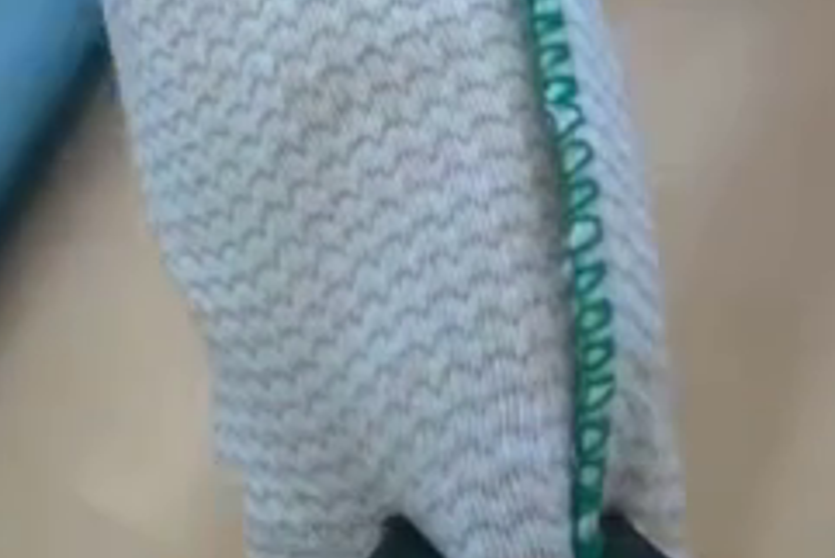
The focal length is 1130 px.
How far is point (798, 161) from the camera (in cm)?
29.2
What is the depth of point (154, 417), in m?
0.32
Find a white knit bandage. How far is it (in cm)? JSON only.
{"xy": [389, 195], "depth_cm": 9.7}
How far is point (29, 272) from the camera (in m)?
0.36
